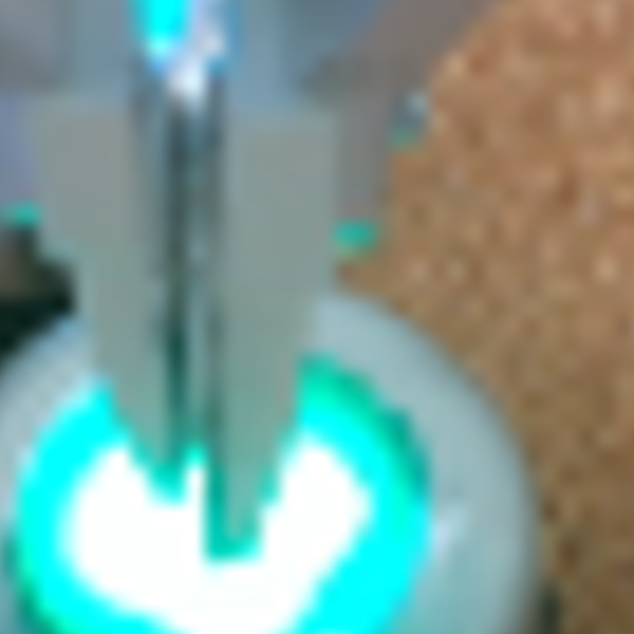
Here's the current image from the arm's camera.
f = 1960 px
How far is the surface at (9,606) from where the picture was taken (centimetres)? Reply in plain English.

Looking through the camera, the surface at (9,606) is about 19.9 cm away.

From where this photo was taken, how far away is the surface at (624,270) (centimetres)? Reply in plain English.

The camera is separated from the surface at (624,270) by 26.5 cm.

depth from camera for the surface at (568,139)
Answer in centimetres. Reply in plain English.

Along the camera's viewing axis, the surface at (568,139) is 27.8 cm out.

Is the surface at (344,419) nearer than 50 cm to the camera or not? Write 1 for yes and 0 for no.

1

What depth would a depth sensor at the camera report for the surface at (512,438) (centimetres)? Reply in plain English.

Measured from the camera, the surface at (512,438) is 21.4 cm away.

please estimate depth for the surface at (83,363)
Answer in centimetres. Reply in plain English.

Seen from the camera, the surface at (83,363) lies at a depth of 21.6 cm.

